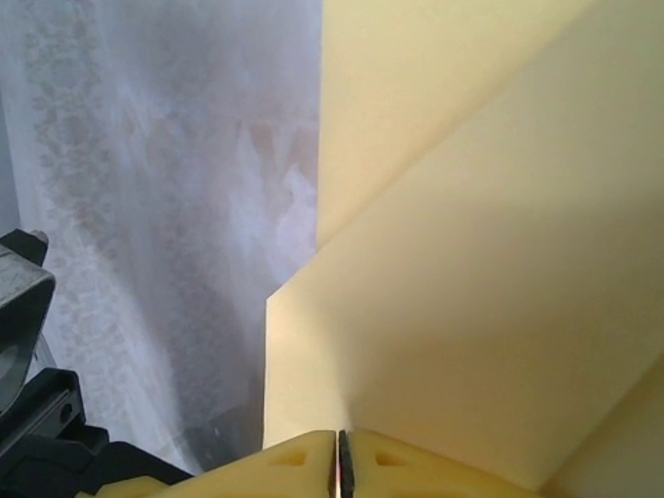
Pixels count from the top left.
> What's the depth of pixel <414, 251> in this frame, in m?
0.080 m
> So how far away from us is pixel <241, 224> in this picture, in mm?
134 mm
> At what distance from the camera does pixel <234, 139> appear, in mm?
129 mm
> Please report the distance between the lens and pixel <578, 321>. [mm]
62 mm
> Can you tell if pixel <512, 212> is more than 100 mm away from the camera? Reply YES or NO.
NO
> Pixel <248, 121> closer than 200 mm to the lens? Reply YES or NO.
YES
